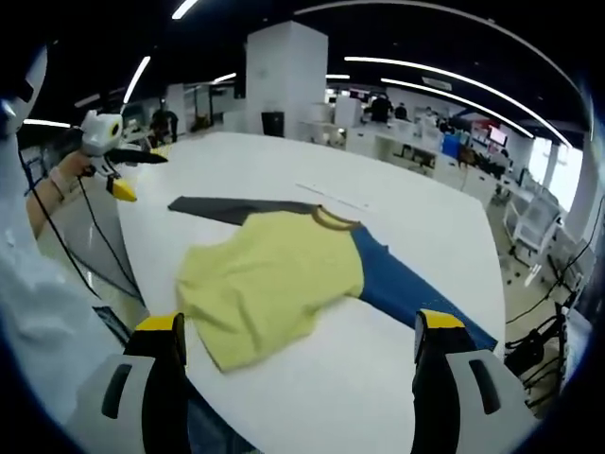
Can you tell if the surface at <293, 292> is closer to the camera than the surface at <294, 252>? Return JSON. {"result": true}
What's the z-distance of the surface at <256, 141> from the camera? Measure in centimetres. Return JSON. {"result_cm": 132.9}
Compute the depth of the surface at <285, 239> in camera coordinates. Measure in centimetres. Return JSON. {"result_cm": 44.0}
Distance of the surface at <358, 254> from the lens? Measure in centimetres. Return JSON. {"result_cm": 40.7}
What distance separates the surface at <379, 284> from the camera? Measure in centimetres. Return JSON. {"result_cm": 33.7}
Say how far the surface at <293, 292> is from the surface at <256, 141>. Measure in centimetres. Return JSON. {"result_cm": 127.7}
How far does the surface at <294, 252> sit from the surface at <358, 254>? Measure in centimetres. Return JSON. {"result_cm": 13.5}
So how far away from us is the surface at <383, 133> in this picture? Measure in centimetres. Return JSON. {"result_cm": 213.8}
